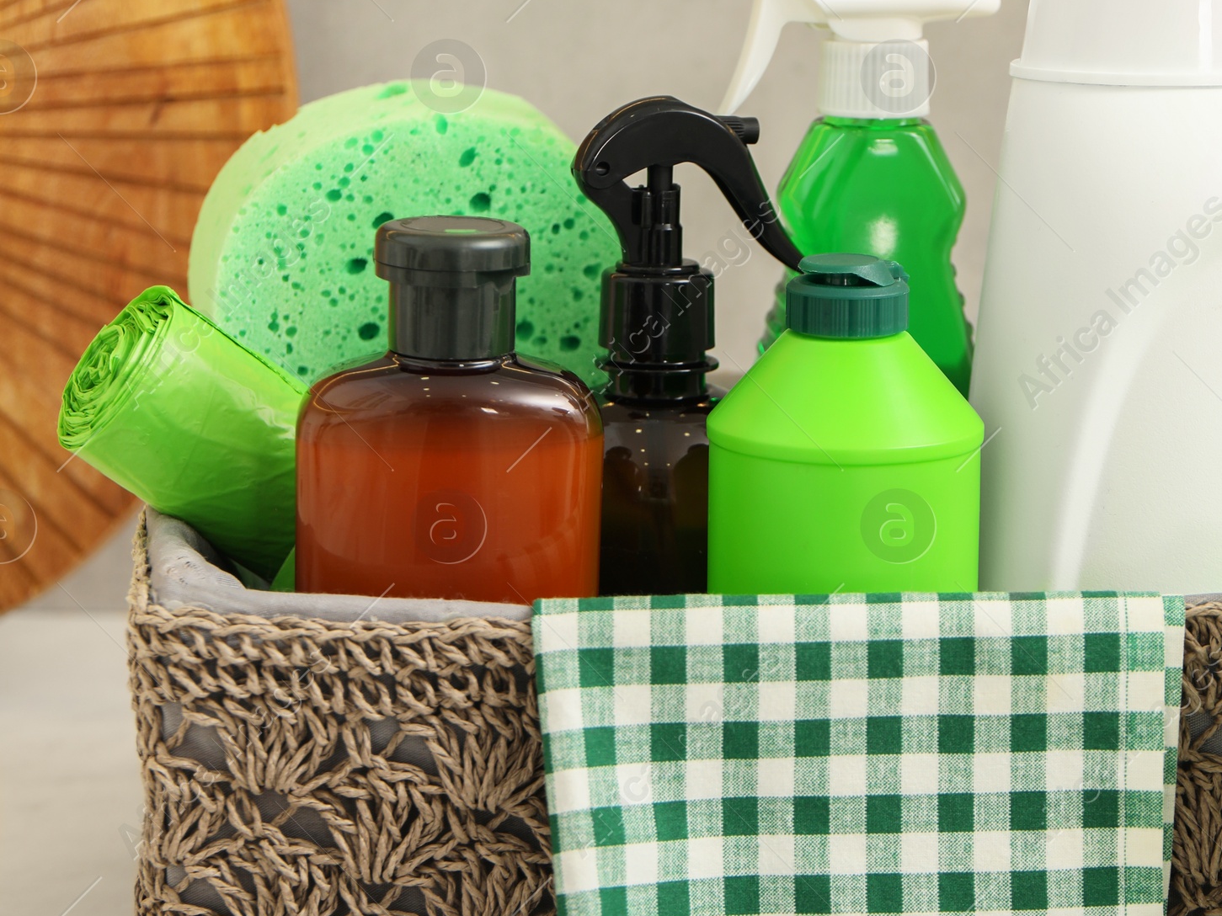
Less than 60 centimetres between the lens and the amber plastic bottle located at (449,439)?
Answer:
No
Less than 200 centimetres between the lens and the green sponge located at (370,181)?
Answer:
Yes
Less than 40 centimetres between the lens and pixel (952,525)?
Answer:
No
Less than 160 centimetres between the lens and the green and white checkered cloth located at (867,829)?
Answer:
Yes
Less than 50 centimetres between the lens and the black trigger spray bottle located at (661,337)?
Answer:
No
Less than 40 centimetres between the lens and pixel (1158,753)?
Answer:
No
